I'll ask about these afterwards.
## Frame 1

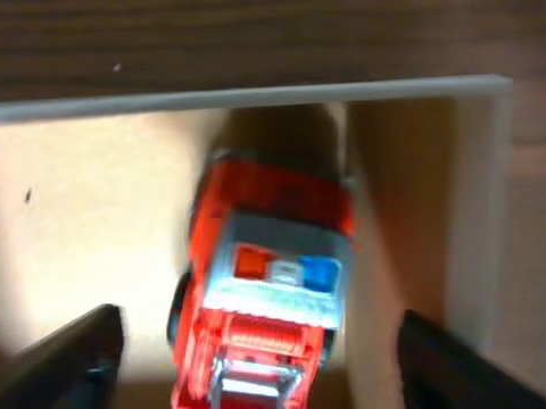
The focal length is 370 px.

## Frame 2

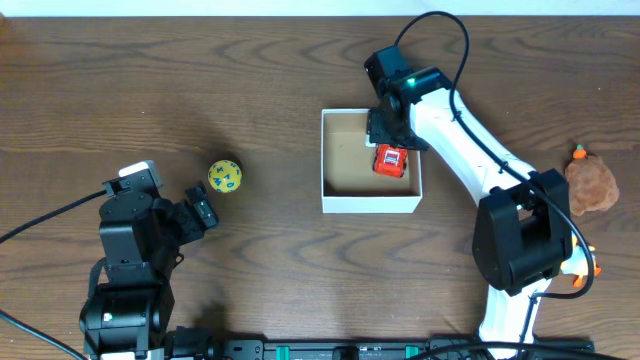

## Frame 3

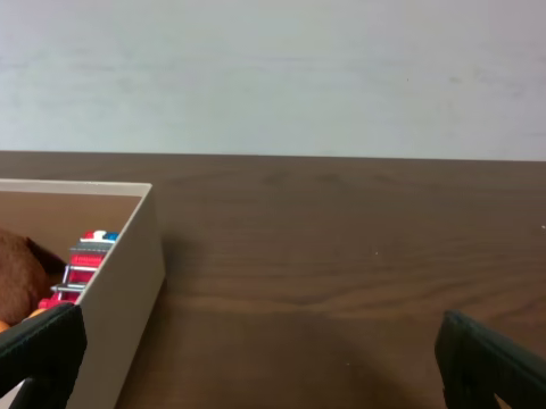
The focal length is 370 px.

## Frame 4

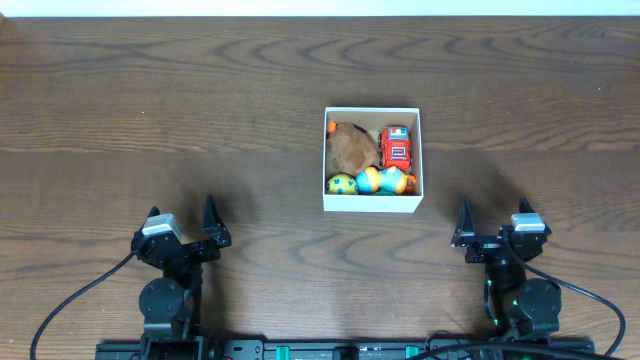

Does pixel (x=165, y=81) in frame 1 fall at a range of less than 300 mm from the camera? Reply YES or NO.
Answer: YES
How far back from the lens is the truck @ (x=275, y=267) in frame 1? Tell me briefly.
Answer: Approximately 103 mm.
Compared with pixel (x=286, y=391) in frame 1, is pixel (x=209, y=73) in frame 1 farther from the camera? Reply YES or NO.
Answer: YES
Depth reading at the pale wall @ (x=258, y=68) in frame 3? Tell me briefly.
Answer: Approximately 547 mm.
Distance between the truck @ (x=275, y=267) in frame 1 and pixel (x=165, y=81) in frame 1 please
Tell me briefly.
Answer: Around 99 mm, point to point.
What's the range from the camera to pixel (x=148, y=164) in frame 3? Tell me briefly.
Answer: Roughly 573 mm from the viewpoint.
